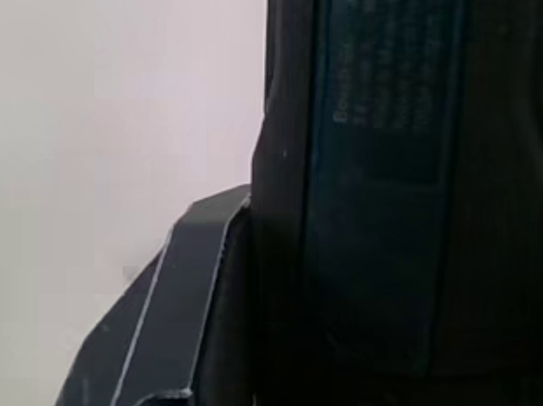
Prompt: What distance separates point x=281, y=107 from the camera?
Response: 7.2 cm

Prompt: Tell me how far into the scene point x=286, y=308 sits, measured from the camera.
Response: 7.6 cm

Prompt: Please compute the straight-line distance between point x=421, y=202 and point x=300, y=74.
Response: 1.7 cm

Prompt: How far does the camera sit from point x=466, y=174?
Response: 6.5 cm

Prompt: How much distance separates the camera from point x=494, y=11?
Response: 6.1 cm

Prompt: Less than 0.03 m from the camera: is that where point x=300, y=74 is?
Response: no

